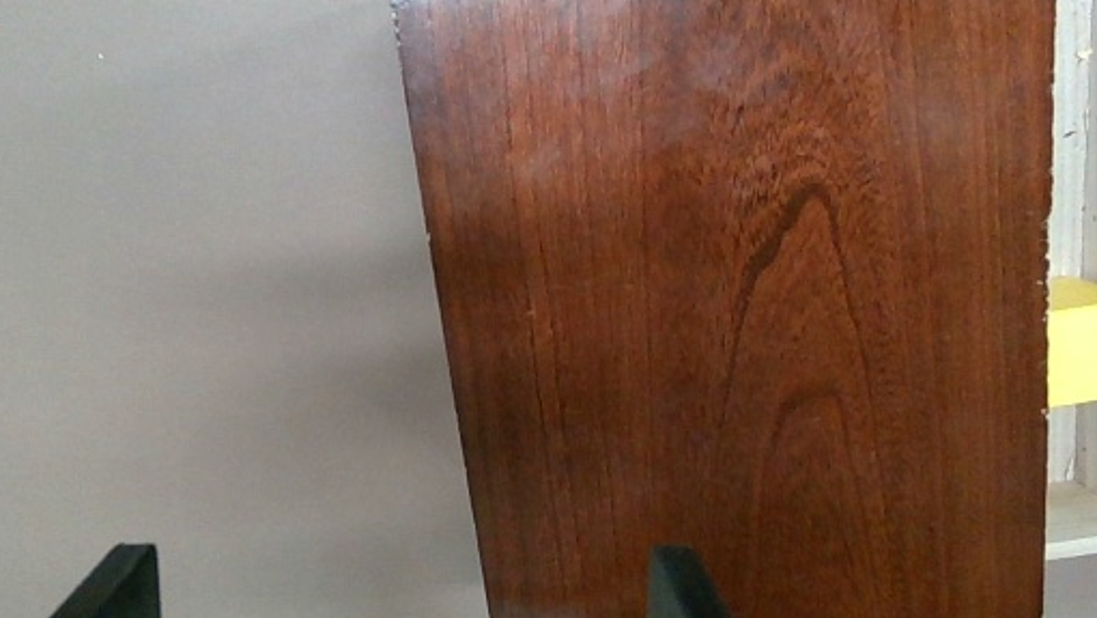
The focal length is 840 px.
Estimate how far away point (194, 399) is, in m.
0.579
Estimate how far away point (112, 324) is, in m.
0.566
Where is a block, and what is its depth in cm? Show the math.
Pixel: (1089, 345)
Edge pixels: (1093, 283), (1093, 401)
Size in the image = 401 - 283 = 118 px
Physical size: about 6.0 cm
Distance = focal length * physical size / size in the image = 840 * 6.0 / 118 = 42.7 cm
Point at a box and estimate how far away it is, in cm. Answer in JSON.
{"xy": [732, 242], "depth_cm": 34.1}
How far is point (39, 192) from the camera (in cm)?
54.5
